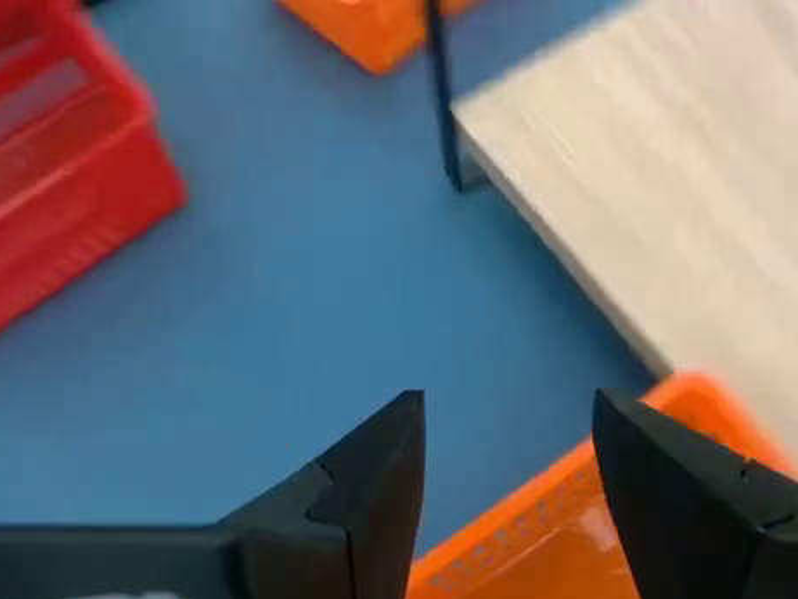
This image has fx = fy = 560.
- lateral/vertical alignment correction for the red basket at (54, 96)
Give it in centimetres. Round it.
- 20 centimeters to the left, 6 centimeters up
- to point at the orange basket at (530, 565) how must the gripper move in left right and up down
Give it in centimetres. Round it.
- 1 centimeter to the right, 8 centimeters down
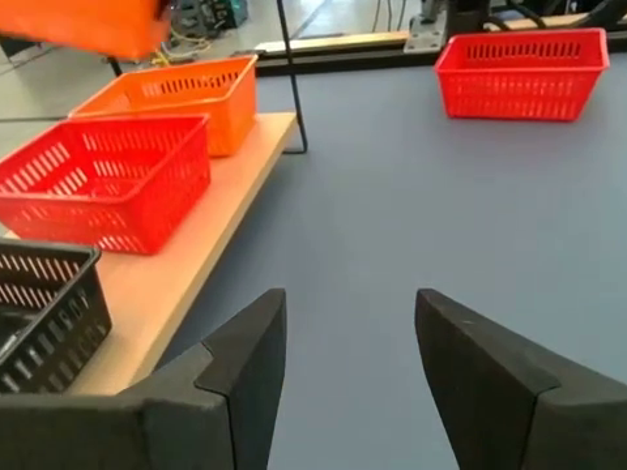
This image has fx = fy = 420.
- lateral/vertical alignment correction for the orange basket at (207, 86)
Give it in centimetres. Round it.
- 11 centimeters to the left, 5 centimeters up
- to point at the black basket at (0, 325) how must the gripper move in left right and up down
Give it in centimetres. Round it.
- 20 centimeters to the left, 8 centimeters down
